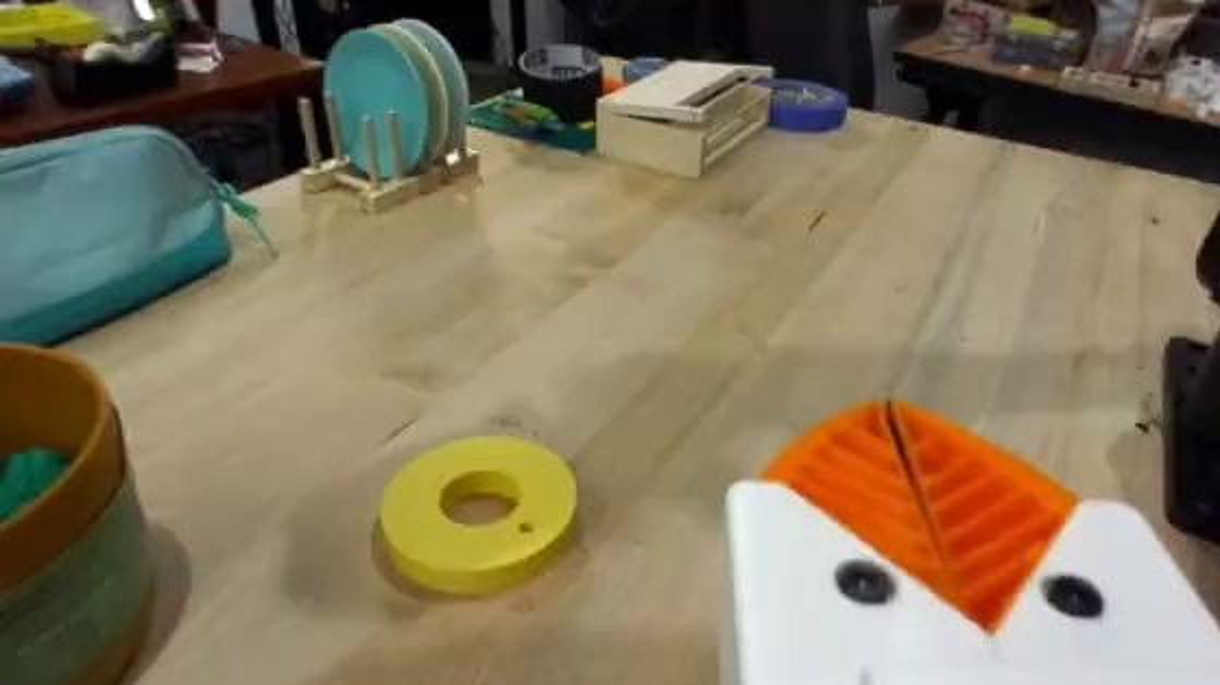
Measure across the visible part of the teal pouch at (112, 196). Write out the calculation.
Actual size: about 11.1 cm
Edge pixels: (100, 132), (133, 308)
Size in pixels = sqrt((133 - 100)^2 + (308 - 132)^2) = 179 px
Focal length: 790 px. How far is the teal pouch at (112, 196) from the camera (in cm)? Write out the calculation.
Depth = focal length * actual size / size in pixels = 790 * 11.1 / 179 = 49.0 cm
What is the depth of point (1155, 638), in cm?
10.5
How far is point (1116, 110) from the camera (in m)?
1.54
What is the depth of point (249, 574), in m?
0.35
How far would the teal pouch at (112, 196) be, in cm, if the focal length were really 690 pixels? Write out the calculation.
Depth = focal length * actual size / size in pixels = 690 * 11.1 / 179 = 42.8 cm
